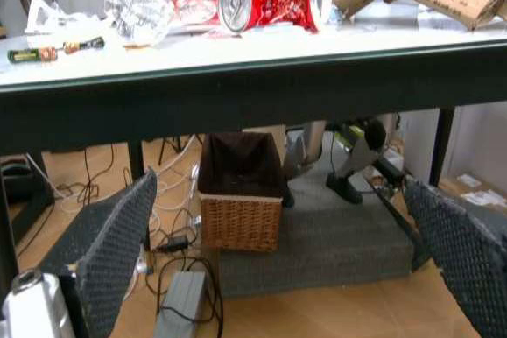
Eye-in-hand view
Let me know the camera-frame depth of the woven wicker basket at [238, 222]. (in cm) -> Estimated at 106.1 cm.
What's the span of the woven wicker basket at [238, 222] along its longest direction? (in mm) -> close to 287 mm
